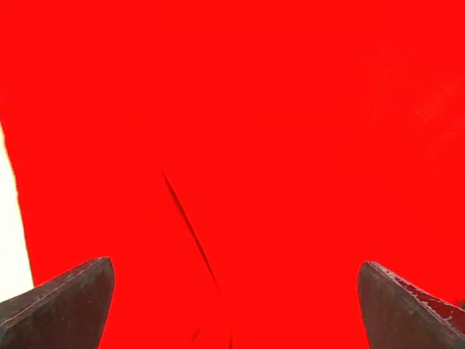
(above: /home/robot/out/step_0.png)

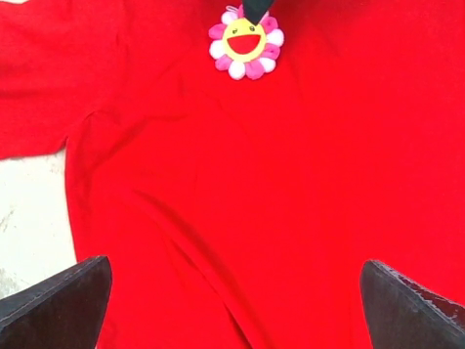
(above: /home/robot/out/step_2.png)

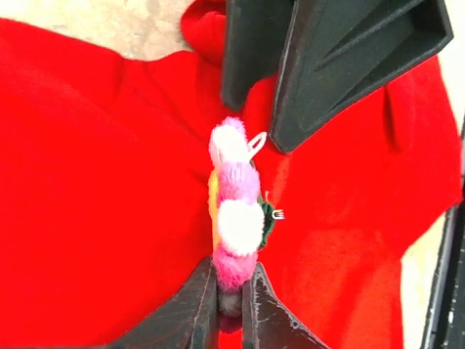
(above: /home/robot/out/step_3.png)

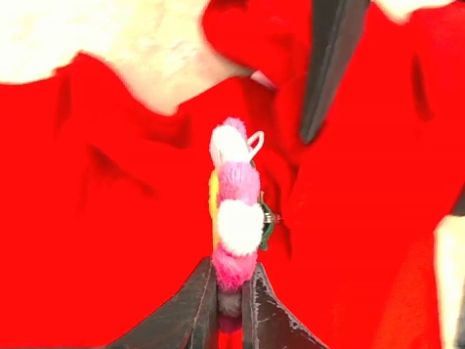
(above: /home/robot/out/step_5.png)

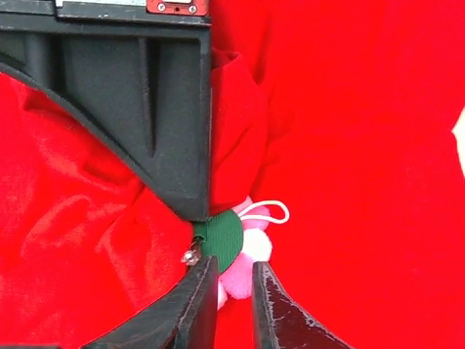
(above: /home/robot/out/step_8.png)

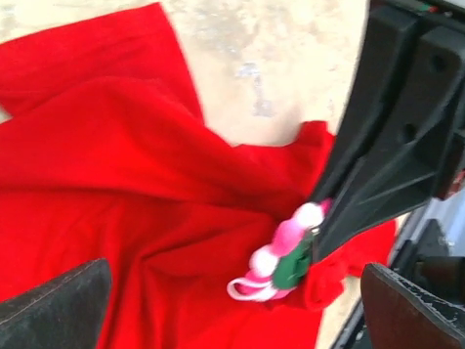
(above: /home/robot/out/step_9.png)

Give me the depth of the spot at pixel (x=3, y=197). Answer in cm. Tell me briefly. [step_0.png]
33.7 cm.
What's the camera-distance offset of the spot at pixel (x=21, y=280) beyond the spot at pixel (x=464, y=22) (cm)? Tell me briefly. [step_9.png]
Approximately 7.3 cm.
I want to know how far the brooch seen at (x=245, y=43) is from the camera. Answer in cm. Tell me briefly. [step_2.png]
38.9 cm or so.
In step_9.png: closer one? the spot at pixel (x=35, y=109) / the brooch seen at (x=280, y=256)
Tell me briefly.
That's the brooch seen at (x=280, y=256).
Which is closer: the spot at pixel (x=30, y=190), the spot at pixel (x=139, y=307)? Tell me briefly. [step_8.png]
The closer one is the spot at pixel (x=139, y=307).
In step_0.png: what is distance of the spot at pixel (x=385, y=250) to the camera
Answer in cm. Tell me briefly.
Roughly 34.0 cm from the viewpoint.
